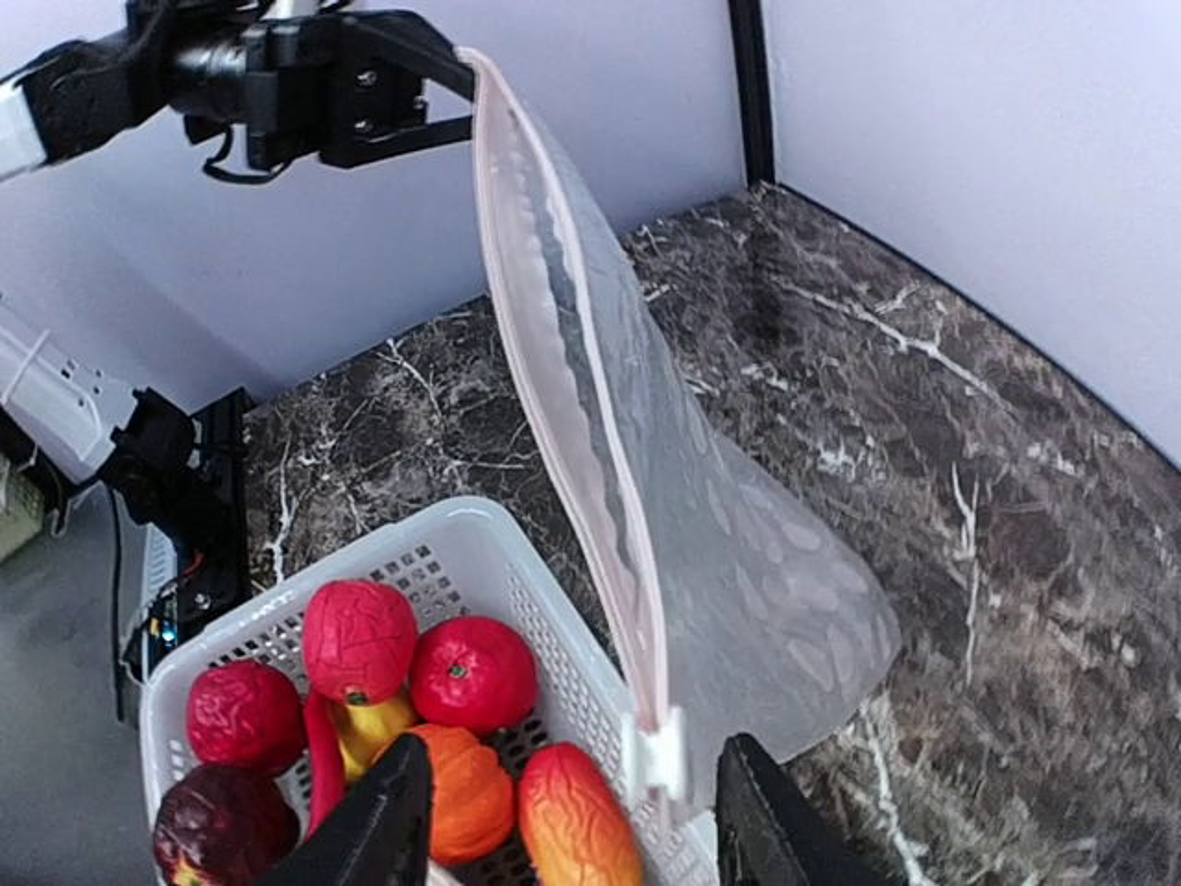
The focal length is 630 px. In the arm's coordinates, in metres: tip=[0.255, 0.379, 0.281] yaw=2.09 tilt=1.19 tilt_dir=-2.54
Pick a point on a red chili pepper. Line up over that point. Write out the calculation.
Red chili pepper: at (318, 718)
Going straight down, the gripper lands at: (663, 862)
Error right in the image: about -0.178 m
Error up in the image: about 0.069 m
Image right, in the arm's axes = (cos(yaw), sin(yaw)) = (cos(2.09), sin(2.09)) = (-0.496, 0.868)
Image up, in the arm's axes = (-sin(yaw), cos(yaw)) = (-0.868, -0.496)
Move = error right * image right + error up * image up = -0.178 * (-0.496, 0.868) + 0.069 * (-0.868, -0.496) = (0.028, -0.189) m
Target = tip + move = (0.255, 0.379) + (0.028, -0.189) = (0.283, 0.190) m
Distance to move = sqrt(0.028^2 + (-0.189)^2) = 0.191 m
Already lined up (within 0.02 m)? 0.191 >= 0.02, so no
